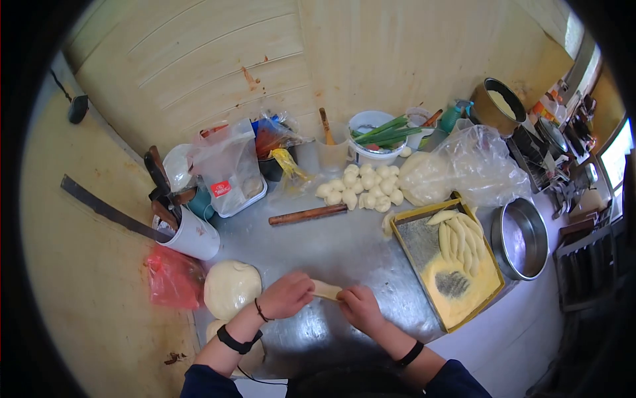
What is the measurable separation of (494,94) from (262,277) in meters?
1.159

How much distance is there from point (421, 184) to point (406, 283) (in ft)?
0.978

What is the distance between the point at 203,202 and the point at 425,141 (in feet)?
2.688

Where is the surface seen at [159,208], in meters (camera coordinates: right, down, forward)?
(-0.330, 0.015, 0.296)

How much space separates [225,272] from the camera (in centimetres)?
50.7

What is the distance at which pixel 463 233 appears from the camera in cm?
51.7

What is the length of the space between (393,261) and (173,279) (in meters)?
0.626

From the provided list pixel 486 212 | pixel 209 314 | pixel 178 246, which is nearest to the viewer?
pixel 178 246

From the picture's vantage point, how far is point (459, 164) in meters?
0.527

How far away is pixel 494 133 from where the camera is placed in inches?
21.74

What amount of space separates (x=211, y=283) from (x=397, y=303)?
0.542 metres

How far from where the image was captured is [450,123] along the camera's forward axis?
2.490 feet

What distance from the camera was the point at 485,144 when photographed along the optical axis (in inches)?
21.15

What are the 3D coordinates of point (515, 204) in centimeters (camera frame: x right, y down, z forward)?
(80.4, 1.6, 59.5)

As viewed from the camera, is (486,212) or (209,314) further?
(486,212)

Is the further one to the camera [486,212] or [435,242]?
[486,212]

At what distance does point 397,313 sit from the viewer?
0.497 m

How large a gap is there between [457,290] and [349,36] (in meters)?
0.796

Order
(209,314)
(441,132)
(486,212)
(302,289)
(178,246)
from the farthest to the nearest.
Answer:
1. (441,132)
2. (486,212)
3. (209,314)
4. (178,246)
5. (302,289)

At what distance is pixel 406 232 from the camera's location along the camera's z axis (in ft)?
1.948

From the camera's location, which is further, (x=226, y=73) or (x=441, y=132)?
(x=441, y=132)

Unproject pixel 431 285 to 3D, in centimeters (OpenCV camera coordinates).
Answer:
(30.0, 24.8, 50.2)

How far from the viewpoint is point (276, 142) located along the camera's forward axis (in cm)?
55.1
